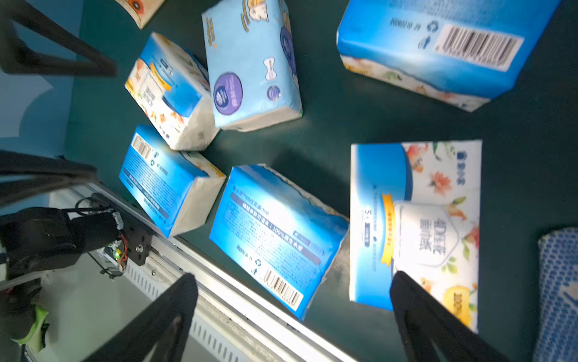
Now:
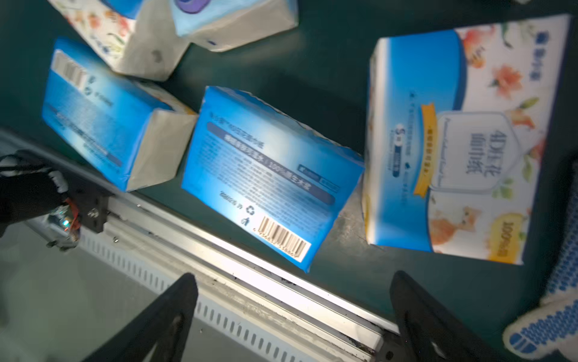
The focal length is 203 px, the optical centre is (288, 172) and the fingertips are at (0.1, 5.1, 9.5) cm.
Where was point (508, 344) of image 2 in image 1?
out of view
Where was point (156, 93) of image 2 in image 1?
[197, 162]
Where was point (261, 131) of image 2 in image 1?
[267, 203]
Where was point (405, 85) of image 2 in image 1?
[369, 179]
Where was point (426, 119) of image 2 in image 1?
[386, 205]
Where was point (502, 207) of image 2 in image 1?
[450, 280]
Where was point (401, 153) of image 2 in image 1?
[370, 229]
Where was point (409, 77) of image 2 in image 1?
[372, 174]
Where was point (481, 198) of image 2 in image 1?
[433, 271]
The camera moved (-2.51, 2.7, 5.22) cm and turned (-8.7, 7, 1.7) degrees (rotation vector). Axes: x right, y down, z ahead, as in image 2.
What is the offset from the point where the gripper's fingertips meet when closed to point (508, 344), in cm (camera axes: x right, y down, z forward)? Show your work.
In image 1: out of view, so can't triangulate
Depth by eye ≈ 18.8 cm
Right of the camera ≈ 20.4 cm
Down from the camera ≈ 14.9 cm
From the fingertips = (right, down, depth) - fingertips = (20.4, 14.9, 18.8) - (0.1, 5.1, 9.5) = (20.3, 9.8, 9.3) cm
Would closing now pinch that exact spot? no
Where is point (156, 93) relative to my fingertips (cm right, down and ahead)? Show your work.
In image 1: (197, 162)
Lens distortion: small, but non-square pixels can throw off triangulation
Depth by eye ≈ 21.7 cm
Right of the camera ≈ -14.1 cm
Down from the camera ≈ -7.8 cm
From the fingertips = (right, down, depth) - fingertips = (-14.1, -7.8, 21.7) - (0.1, 5.1, 9.5) = (-14.2, -12.9, 12.2) cm
Would closing now pinch that exact spot? no
